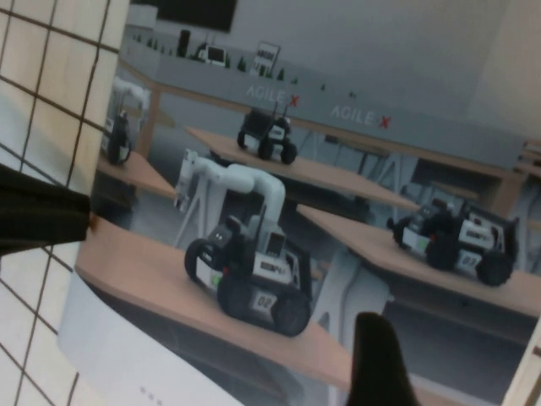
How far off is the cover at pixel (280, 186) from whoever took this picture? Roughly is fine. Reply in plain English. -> Around 20 cm.
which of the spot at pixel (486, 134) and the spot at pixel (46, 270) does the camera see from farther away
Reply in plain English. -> It's the spot at pixel (46, 270).
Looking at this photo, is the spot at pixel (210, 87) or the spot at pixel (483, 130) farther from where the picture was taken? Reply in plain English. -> The spot at pixel (210, 87) is deeper.
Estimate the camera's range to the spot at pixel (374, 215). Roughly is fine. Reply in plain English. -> Depth: 18 cm.
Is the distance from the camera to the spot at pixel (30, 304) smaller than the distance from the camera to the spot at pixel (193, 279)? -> No.
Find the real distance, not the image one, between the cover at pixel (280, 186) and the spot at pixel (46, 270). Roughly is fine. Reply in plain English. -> I get 18 cm.
